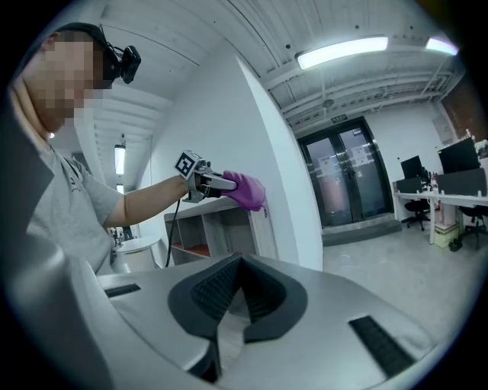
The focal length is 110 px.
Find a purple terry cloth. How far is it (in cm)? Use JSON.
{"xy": [249, 194], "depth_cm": 33.8}
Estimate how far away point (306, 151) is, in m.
2.645
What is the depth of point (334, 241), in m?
2.099
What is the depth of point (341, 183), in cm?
223.9
